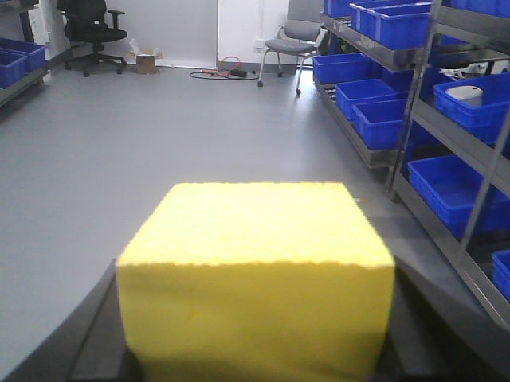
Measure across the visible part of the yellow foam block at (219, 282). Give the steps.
True size ≈ 5.3 cm
Opposite edges: (117, 282), (393, 282)
Apparent size = 393 − 117 = 276 px
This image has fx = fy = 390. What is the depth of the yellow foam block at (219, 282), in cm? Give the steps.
Distance from the camera = focal length × true size / apparent size = 390 × 5.3 / 276 = 7.5 cm
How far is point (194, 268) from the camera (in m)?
0.074
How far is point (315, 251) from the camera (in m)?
0.077
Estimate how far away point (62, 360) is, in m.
0.071
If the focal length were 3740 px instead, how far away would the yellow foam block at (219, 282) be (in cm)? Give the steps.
Distance from the camera = focal length × true size / apparent size = 3740 × 5.3 / 276 = 71.8 cm
